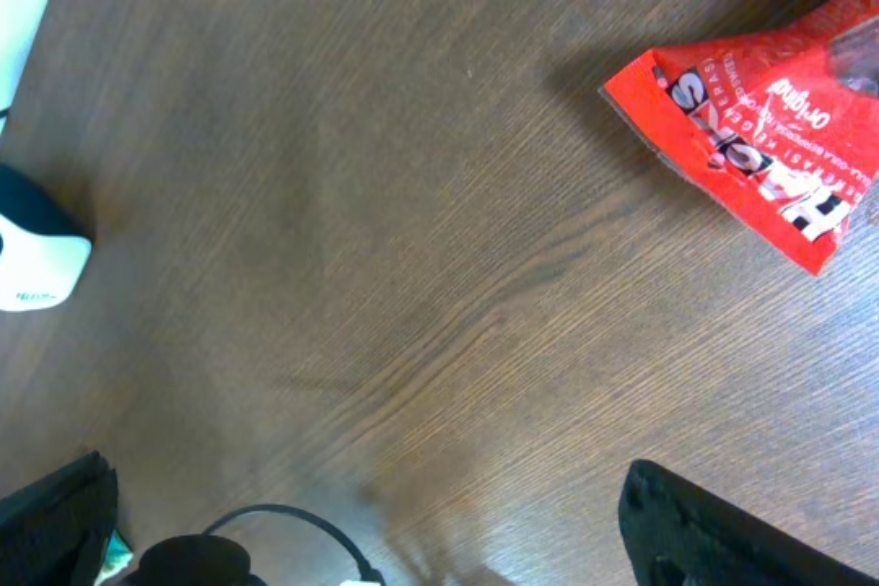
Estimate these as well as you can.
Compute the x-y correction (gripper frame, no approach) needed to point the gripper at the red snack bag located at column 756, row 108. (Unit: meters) 0.154 right, 0.051 up
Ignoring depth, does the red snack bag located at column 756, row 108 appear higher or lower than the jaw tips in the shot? higher
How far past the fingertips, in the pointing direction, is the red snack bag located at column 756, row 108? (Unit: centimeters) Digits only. 14.9
